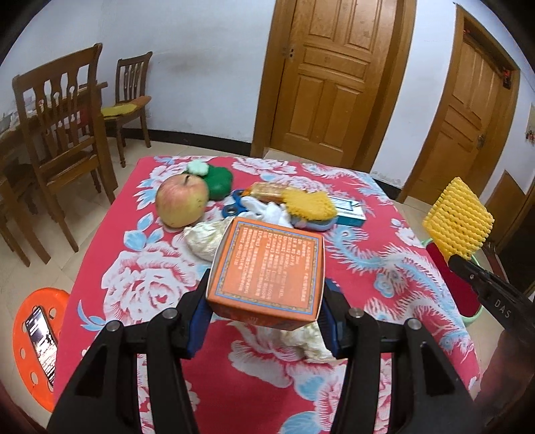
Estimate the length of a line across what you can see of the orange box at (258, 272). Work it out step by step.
Actual span ≈ 4.9 cm
Endpoints: (212, 263), (322, 286)
Apparent span = √((322 − 212)² + (286 − 263)²) = 112 px
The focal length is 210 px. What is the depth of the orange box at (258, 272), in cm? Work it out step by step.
Depth = focal length × actual span / apparent span = 210 × 4.9 / 112 = 9.2 cm
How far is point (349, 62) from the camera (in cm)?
114.5
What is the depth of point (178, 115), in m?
1.53
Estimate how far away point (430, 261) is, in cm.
28.2
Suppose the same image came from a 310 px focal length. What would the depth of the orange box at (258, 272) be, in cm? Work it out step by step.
Depth = focal length × actual span / apparent span = 310 × 4.9 / 112 = 13.6 cm
